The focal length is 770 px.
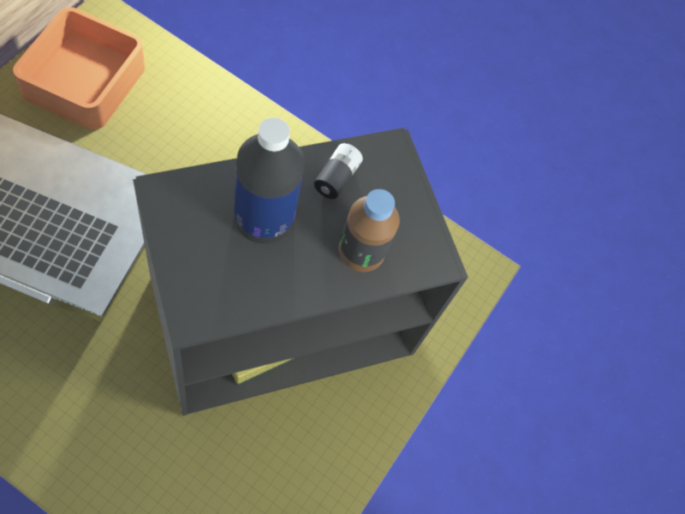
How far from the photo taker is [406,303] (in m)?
1.026

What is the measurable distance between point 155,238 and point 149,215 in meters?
0.030

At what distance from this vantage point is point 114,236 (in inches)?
45.25

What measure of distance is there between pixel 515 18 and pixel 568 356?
3.856 feet

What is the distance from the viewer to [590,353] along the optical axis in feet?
6.810

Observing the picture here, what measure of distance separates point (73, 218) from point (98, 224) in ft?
0.123

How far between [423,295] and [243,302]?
286mm

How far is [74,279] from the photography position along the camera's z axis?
111.0cm

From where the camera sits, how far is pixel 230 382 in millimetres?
1084

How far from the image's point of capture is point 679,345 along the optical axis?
6.975 ft

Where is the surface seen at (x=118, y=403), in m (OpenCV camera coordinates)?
(-0.305, 0.200, 1.056)

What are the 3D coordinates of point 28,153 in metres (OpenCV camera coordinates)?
(-0.481, -0.158, 1.188)

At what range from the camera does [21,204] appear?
1.149 meters

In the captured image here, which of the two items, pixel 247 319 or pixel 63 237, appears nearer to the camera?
pixel 247 319

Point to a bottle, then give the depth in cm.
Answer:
(267, 182), 77.0 cm

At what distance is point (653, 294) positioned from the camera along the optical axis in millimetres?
2186

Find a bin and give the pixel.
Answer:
[80,68]

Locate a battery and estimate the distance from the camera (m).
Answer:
(337, 171), 0.900 m

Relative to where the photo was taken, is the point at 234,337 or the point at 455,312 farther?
the point at 455,312
